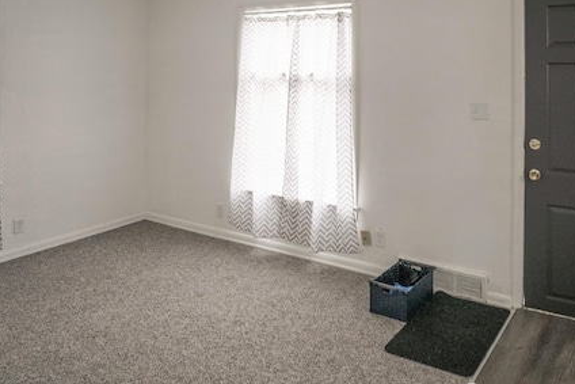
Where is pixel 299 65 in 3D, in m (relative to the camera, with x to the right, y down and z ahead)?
(0.10, -1.00, 4.09)

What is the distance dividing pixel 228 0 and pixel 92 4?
4.03ft

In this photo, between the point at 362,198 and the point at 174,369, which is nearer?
the point at 174,369

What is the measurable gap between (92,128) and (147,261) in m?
1.46

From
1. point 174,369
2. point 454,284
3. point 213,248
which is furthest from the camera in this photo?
point 213,248

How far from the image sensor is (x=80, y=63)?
4.79 meters

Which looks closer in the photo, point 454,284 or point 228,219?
point 454,284

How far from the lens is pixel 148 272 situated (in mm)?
4100

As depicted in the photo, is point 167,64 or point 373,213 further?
point 167,64

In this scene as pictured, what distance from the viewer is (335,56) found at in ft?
12.7

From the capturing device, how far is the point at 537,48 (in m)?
2.98

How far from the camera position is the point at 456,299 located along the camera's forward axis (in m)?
3.40

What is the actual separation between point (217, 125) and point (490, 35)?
2586 millimetres

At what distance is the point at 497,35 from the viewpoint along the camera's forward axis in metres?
3.13

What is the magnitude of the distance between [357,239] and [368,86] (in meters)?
1.15

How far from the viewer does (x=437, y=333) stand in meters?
2.97

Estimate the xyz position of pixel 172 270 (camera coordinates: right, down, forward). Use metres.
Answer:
(-0.86, 0.60, 4.12)

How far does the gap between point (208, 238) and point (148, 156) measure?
1170mm

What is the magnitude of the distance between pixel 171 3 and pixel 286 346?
3.57 metres

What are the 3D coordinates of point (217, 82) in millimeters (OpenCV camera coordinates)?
(-624, -1000, 4796)

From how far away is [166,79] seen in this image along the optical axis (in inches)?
205

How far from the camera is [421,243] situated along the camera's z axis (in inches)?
143

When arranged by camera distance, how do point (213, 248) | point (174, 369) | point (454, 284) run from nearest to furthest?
1. point (174, 369)
2. point (454, 284)
3. point (213, 248)
